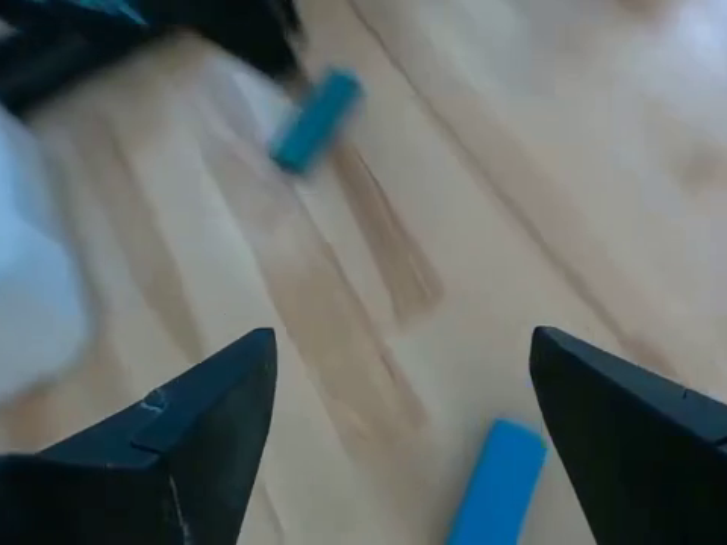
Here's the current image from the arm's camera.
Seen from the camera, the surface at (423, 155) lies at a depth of 298mm.
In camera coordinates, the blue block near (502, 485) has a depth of 214mm.
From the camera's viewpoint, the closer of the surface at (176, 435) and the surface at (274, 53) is the surface at (176, 435).
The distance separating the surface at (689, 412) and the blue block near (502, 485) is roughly 163mm.
